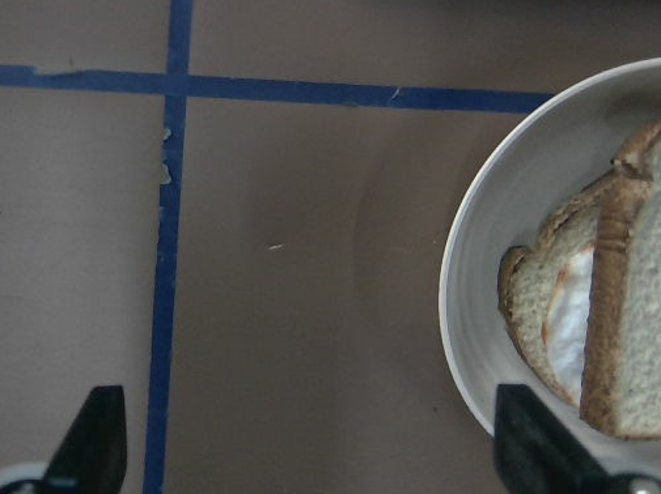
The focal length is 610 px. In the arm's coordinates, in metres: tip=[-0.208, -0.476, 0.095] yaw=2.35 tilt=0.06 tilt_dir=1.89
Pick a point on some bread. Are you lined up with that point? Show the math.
Bread: at (627, 375)
Spot straight below the gripper: (272, 269)
Error right in the picture ≈ 0.139 m
Error up in the picture ≈ -0.034 m
Picture right, in the arm's axes = (cos(yaw), sin(yaw)) = (cos(2.35), sin(2.35)) = (-0.703, 0.711)
Picture up, in the arm's axes = (-sin(yaw), cos(yaw)) = (-0.711, -0.703)
Move = error right · picture right + error up · picture up = 0.139 · (-0.703, 0.711) + (-0.034) · (-0.711, -0.703) = (-0.074, 0.123) m
New position = tip + move = (-0.208, -0.476) + (-0.074, 0.123) = (-0.282, -0.353) m
Length of the move = √((-0.074)² + 0.123²) = 0.144 m
Lined up (within 0.02 m)? 0.144 ≥ 0.02, so no
